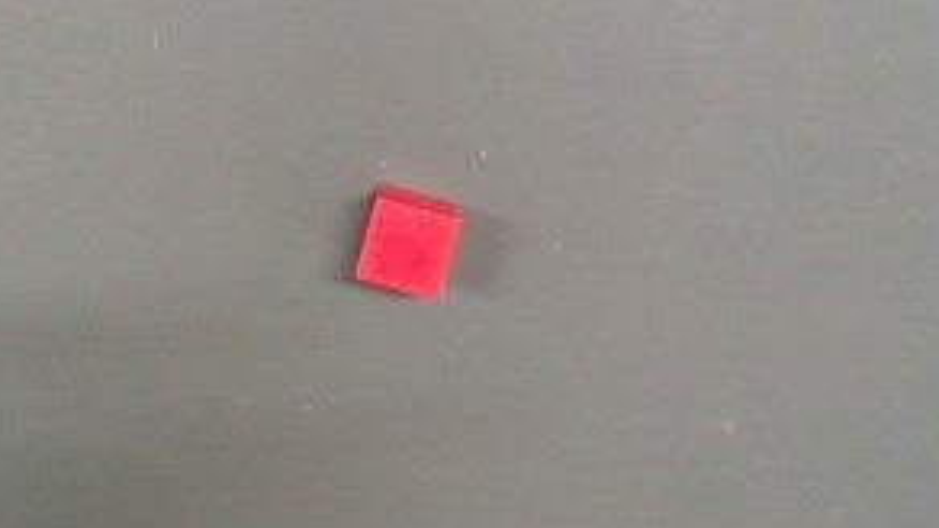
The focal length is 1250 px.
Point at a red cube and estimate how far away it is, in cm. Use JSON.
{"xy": [410, 236], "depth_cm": 53.1}
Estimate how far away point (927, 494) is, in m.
0.568
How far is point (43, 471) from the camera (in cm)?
57.1
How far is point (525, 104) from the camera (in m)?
0.536
